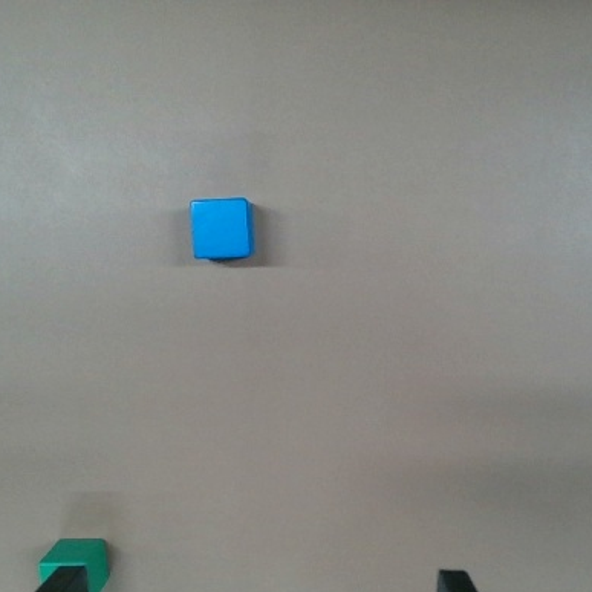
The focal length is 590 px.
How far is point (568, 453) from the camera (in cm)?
59.5
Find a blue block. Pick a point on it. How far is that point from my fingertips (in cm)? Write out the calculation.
Where the fingertips would meet: at (269, 585), depth: about 16.4 cm
Blue block: at (221, 221), depth: about 50.8 cm
Ahead = object depth - fingertip depth = 50.8 - 16.4 = 34.4 cm
Right of the fingertips: about -6.4 cm
Down from the fingertips: about -18.7 cm
Straight-line distance = sqrt(ahead^2 + right^2 + down^2) = sqrt(34.4^2 + (-6.4)^2 + (-18.7)^2) = 39.7 cm
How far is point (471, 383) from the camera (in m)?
0.582
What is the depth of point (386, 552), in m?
0.619
